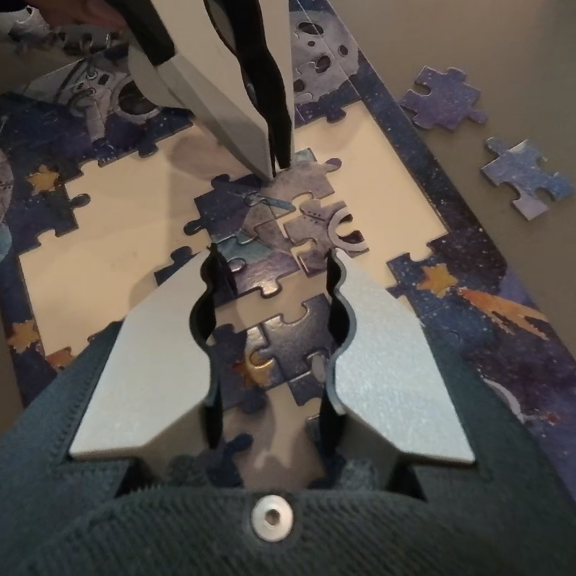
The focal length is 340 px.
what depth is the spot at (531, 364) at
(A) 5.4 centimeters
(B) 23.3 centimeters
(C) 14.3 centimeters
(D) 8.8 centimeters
(C)
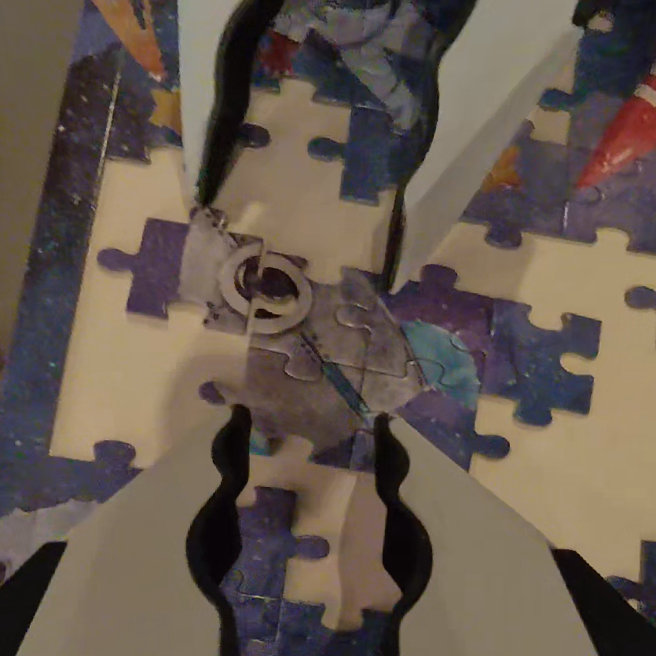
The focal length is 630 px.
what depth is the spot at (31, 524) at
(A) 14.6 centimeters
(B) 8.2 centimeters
(A)
